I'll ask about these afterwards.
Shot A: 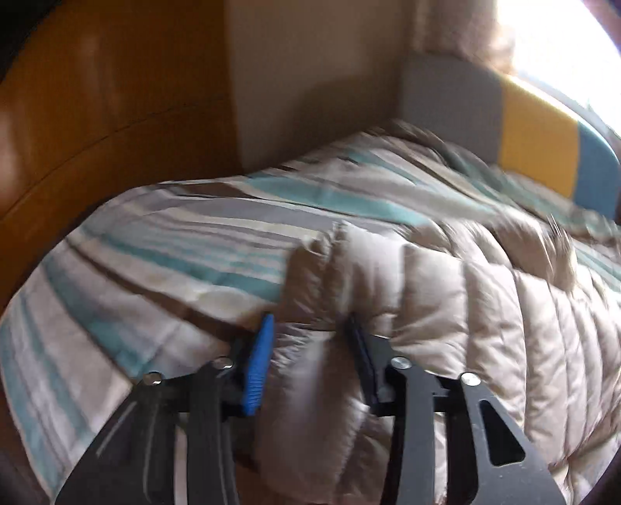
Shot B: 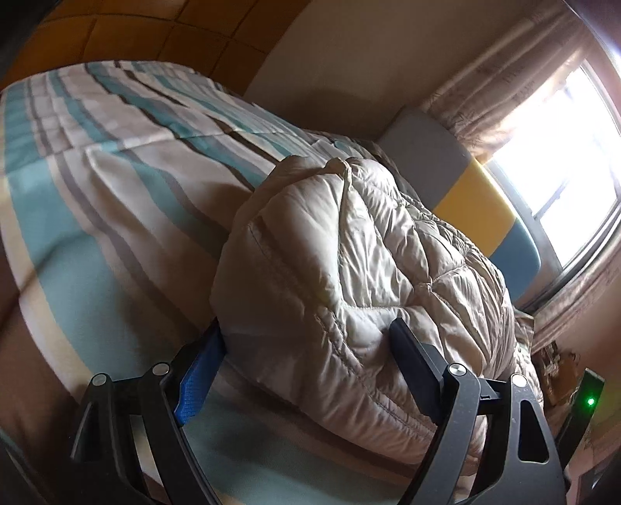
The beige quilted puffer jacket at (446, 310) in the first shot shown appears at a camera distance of 11.4 centimeters.
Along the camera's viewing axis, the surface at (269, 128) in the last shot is 38.0 centimeters out.
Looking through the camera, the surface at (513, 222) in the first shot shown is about 19.9 centimeters away.
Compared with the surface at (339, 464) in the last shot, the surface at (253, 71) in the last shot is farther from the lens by 108.5 centimeters.
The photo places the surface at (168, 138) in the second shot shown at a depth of 20.6 centimeters.
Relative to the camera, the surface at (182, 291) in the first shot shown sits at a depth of 20.9 centimeters.
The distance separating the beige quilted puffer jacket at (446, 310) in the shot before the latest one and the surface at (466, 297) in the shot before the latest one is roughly 2.0 centimeters.
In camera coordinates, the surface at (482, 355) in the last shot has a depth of 11.5 centimeters.
